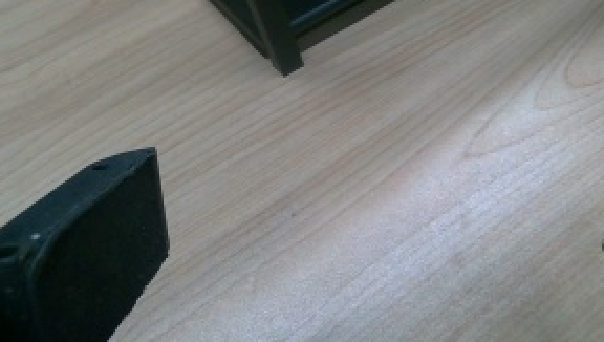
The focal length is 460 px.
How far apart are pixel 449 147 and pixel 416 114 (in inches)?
0.70

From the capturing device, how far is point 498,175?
12.2 cm

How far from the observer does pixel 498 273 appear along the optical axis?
10.5cm

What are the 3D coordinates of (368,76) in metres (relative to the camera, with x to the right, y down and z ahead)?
(0.024, -0.034, 0.161)

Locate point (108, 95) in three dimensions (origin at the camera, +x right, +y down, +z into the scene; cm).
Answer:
(-7.8, -3.1, 18.9)

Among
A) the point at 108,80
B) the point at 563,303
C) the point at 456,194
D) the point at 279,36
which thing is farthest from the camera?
the point at 108,80

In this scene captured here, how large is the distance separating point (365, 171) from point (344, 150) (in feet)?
0.037

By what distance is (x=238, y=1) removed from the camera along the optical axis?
0.192 meters

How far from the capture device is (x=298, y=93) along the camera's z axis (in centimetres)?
16.4

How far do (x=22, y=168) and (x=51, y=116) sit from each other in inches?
1.06

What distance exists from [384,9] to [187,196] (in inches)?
4.34

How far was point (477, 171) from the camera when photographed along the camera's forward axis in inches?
4.91

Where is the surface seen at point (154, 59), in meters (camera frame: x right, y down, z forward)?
(-0.063, -0.048, 0.199)

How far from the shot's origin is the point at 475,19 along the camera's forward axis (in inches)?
6.58

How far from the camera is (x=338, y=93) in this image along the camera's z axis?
0.159 metres

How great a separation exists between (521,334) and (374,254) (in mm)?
38

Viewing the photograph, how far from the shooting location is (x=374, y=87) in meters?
0.157

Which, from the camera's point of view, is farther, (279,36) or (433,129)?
(279,36)

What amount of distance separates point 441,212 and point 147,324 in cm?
8.1

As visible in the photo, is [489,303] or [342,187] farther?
[342,187]

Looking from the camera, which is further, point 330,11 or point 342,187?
point 330,11

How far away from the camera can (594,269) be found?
0.100m

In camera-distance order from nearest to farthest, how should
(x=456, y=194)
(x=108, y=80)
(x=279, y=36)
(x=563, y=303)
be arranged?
(x=563, y=303), (x=456, y=194), (x=279, y=36), (x=108, y=80)
